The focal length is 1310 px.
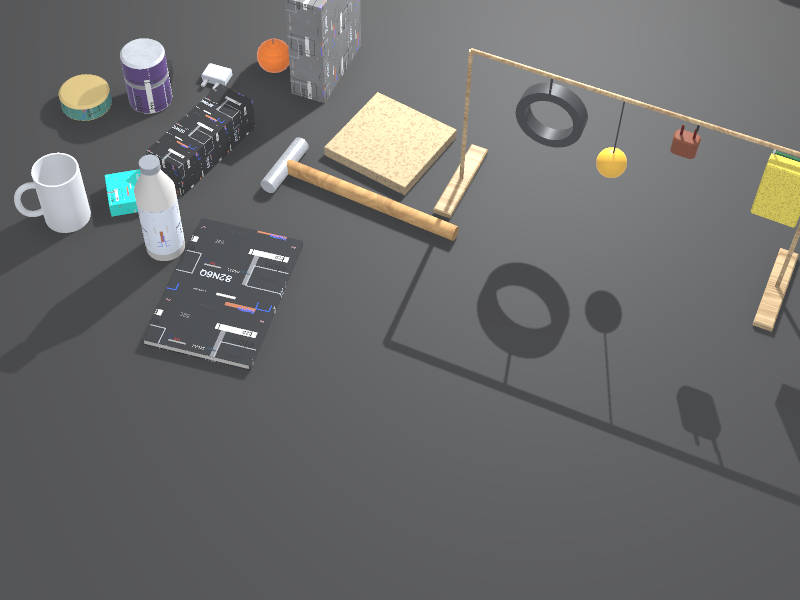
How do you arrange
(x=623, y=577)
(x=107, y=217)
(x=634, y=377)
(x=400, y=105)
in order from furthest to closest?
1. (x=400, y=105)
2. (x=107, y=217)
3. (x=634, y=377)
4. (x=623, y=577)

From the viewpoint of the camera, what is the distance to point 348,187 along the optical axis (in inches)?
82.91

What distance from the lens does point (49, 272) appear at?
2.02 m

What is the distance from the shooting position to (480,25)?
93.90 inches

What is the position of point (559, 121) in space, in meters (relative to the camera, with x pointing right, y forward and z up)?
(0.273, 2.239, 0.305)

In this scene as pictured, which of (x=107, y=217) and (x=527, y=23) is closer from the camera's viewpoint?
(x=107, y=217)

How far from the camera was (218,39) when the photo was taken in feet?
7.71

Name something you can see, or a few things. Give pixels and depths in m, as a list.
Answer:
- bottle (158,211): 1.948 m
- ball (611,162): 1.947 m

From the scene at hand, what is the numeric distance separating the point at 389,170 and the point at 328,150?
11.2cm

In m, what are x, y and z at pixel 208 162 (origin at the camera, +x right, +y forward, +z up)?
(-0.313, 2.140, 0.225)

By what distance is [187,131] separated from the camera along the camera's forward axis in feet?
6.95

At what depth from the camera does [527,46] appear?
2.35 m

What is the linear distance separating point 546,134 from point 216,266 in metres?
0.55

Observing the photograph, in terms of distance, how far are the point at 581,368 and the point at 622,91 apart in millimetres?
599

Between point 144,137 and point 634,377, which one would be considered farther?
point 144,137

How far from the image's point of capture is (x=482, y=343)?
1954mm

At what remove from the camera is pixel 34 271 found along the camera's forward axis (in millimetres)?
2024

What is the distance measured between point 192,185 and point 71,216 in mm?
203
